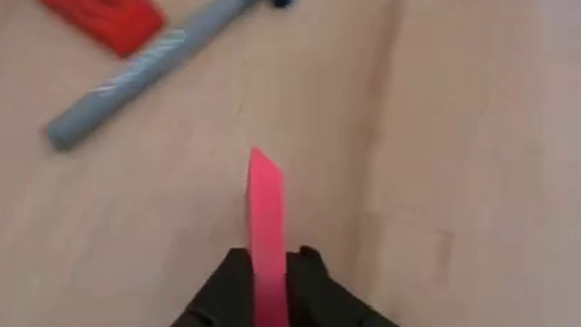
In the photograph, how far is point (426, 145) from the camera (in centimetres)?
13.2

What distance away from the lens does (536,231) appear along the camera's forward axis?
0.403 feet

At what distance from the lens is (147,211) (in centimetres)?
11.3

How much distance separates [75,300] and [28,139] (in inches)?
1.93

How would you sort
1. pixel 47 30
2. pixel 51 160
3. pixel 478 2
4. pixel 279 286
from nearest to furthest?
pixel 279 286 < pixel 51 160 < pixel 47 30 < pixel 478 2

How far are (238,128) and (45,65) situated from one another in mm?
63

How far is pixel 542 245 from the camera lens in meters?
0.12

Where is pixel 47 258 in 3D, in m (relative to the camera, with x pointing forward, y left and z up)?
(0.104, 0.060, -0.023)

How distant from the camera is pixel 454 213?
0.12 metres

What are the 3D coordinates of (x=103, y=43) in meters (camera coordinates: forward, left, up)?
(0.136, 0.057, 0.037)

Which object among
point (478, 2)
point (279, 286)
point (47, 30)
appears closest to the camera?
point (279, 286)

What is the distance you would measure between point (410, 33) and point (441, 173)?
49 millimetres

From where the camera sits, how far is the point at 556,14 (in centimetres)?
16.1

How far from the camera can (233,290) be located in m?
0.08

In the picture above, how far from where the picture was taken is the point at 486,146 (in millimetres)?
134

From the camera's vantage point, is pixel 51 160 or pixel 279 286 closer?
pixel 279 286

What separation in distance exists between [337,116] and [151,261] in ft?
0.21

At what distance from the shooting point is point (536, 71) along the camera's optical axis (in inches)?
5.86

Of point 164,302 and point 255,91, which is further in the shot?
point 255,91

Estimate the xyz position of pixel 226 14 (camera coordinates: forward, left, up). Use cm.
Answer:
(14.6, 2.1, 4.7)

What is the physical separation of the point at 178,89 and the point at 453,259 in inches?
3.40

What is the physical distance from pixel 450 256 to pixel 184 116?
0.257 feet

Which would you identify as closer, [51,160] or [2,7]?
[51,160]
